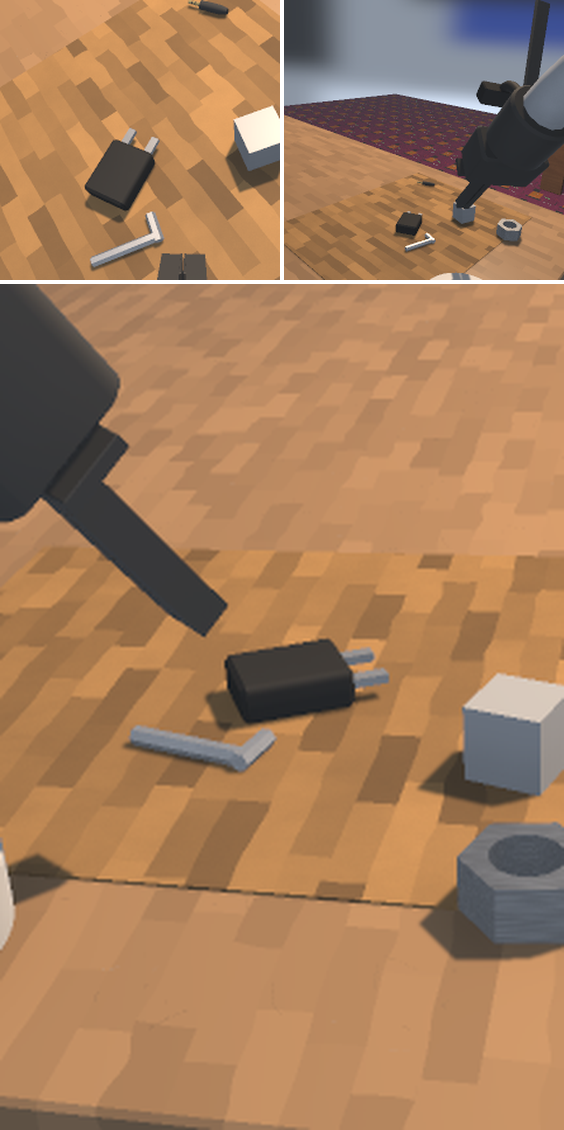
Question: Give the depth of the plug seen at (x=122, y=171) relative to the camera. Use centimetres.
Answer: 26.6 cm

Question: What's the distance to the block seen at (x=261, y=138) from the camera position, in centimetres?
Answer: 23.4 cm

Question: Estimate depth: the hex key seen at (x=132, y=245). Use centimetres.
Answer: 24.5 cm

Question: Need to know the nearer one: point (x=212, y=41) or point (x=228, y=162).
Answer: point (x=228, y=162)

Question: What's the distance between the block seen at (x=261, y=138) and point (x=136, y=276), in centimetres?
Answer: 13.4 cm

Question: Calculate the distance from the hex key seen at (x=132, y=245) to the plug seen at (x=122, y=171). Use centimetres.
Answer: 5.6 cm

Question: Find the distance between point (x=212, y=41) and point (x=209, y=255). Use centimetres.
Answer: 20.1 cm

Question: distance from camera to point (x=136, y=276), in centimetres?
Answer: 24.0 cm

